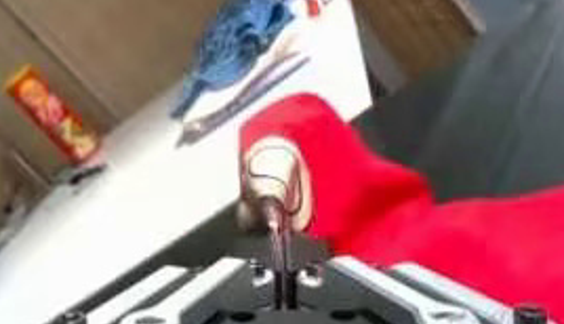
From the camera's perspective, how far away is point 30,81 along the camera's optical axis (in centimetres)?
124.7

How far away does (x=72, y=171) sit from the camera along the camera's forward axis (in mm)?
1298

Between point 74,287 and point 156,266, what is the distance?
0.618 ft

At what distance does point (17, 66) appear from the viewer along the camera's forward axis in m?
1.453

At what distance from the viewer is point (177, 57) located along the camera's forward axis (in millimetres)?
1434

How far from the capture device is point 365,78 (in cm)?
76.7

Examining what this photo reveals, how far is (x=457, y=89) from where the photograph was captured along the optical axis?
573 mm

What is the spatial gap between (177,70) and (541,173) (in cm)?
109.6

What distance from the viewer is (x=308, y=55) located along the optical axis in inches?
34.92

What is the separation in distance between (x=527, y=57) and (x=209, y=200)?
384 mm

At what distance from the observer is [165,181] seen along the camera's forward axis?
92.4cm

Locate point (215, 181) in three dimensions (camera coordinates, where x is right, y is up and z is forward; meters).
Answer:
(-0.078, -0.022, 0.806)

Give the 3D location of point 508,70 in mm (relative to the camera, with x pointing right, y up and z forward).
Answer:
(175, 72, 540)

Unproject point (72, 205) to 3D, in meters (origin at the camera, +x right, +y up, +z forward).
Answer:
(-0.346, -0.069, 1.138)

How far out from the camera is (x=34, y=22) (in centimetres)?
135.6
